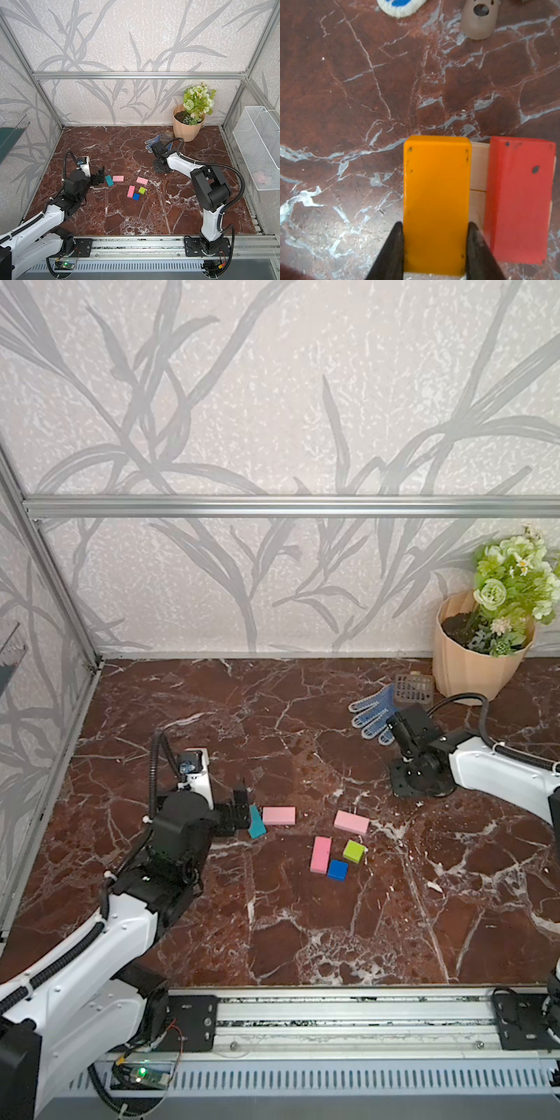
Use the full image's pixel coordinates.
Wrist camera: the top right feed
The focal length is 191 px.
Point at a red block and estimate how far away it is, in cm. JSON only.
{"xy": [519, 197], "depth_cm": 9.8}
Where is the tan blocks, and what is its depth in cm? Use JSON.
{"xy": [477, 180], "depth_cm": 11.2}
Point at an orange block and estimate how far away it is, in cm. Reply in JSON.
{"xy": [437, 194], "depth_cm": 8.2}
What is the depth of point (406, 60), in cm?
12.2
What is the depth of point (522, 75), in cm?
12.3
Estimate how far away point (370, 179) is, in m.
0.125
